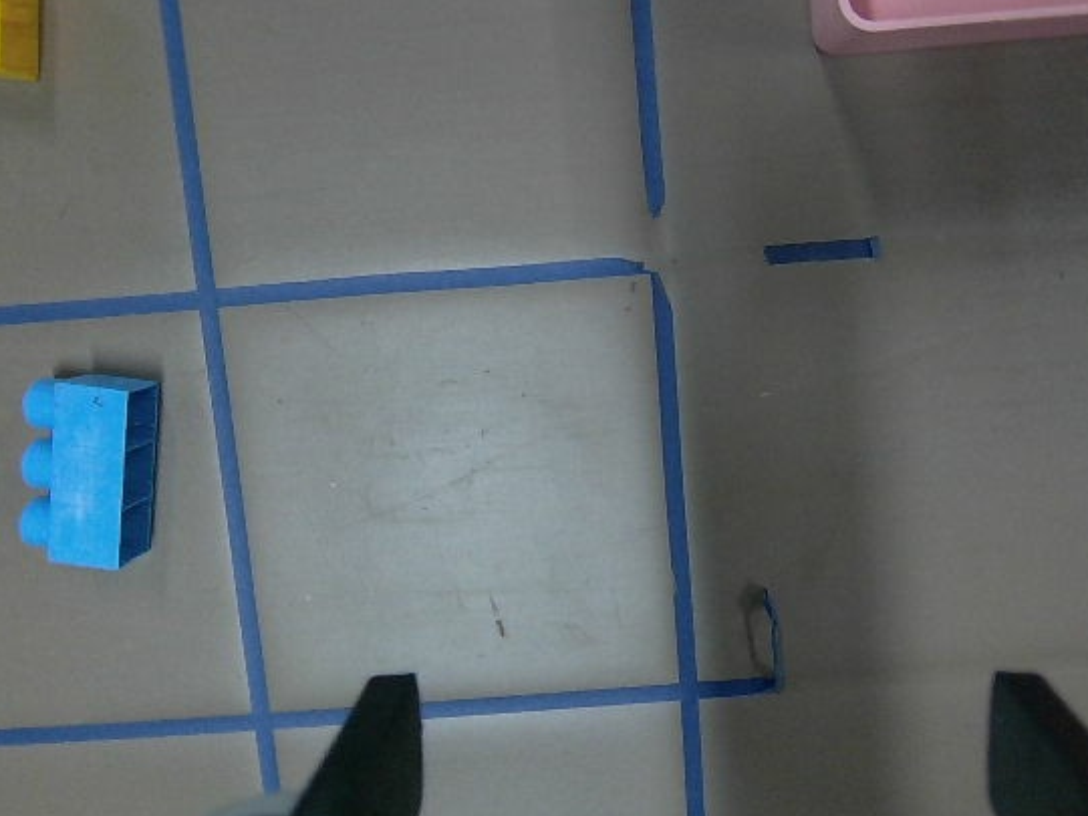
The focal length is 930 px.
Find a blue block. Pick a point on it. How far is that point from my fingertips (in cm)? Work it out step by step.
Where the fingertips would meet: at (712, 687), depth ≈ 16.0 cm
Blue block: at (91, 468), depth ≈ 47.5 cm
Forward = object depth - fingertip depth = 47.5 - 16.0 = 31.5 cm
Right of the fingertips ≈ -29.1 cm
Down from the fingertips ≈ 0.2 cm
Total distance = √(forward² + right² + down²) = √(31.5² + (-29.1)² + 0.2²) = 42.9 cm
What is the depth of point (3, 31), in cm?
45.2
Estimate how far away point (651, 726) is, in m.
0.526
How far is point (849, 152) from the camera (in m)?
0.486
